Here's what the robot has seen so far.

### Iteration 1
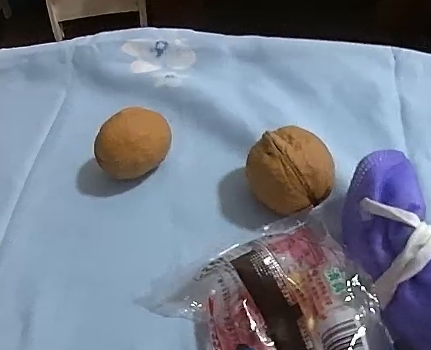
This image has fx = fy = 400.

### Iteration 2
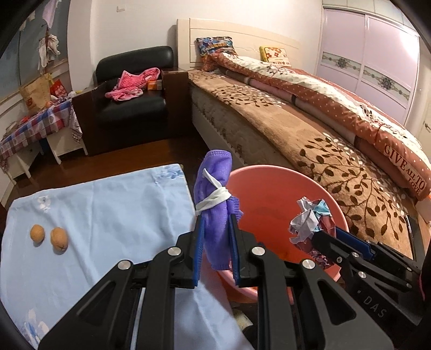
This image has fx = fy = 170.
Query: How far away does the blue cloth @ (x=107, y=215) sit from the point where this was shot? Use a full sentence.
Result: The distance from the camera to the blue cloth @ (x=107, y=215) comes out to 222 mm.
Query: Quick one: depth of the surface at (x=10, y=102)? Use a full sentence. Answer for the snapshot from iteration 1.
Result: The estimated depth of the surface at (x=10, y=102) from the camera is 249 mm.
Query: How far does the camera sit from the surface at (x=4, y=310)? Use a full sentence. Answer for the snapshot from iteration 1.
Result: The distance from the camera to the surface at (x=4, y=310) comes out to 152 mm.
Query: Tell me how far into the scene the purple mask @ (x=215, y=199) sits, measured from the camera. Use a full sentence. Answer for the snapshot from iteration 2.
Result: The distance from the camera to the purple mask @ (x=215, y=199) is 127 mm.
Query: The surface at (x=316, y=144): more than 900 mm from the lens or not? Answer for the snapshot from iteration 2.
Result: No
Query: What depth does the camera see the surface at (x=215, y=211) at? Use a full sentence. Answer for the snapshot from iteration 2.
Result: The surface at (x=215, y=211) is at a depth of 124 mm.
